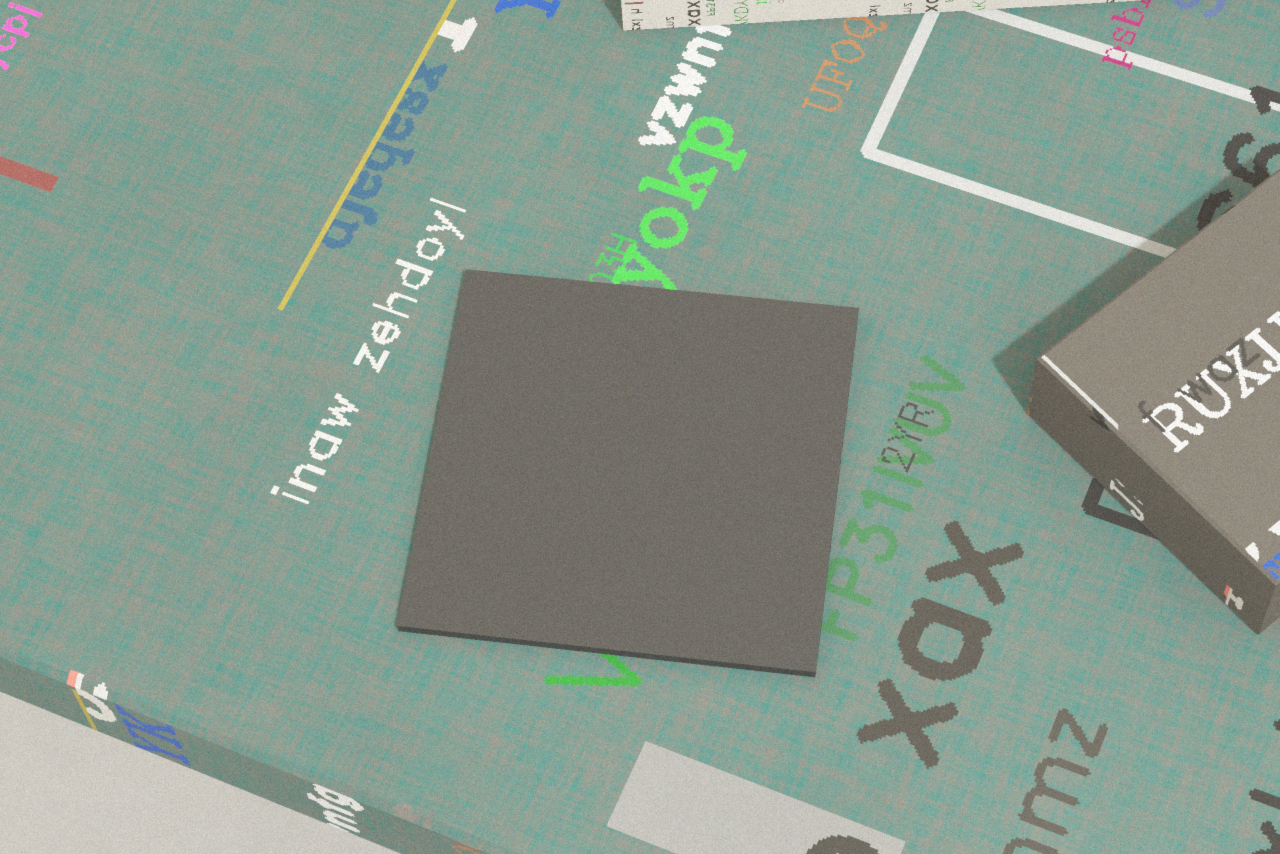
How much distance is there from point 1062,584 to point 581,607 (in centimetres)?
10.9

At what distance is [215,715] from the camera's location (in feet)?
2.158

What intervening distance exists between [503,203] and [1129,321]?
0.518ft

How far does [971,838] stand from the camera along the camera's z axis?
63.7 centimetres

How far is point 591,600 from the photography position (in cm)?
66.4

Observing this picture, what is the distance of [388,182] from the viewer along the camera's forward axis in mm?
724

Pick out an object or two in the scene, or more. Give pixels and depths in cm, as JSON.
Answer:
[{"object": "tile", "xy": [634, 473], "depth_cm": 68.0}]

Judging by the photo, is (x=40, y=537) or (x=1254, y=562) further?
(x=40, y=537)

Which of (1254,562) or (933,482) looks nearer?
(1254,562)

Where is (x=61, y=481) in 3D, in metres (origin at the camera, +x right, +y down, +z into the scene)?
(-0.136, 0.013, 0.688)

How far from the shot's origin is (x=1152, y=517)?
0.664 m

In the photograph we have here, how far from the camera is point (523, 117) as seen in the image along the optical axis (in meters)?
0.732

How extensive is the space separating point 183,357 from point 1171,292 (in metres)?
0.234

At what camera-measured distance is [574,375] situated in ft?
2.272

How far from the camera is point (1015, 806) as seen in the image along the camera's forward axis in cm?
64.0

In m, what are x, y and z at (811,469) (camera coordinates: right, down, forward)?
(0.040, 0.010, 0.678)

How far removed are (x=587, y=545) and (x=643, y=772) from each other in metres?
0.056

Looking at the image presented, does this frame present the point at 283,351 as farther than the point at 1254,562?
Yes
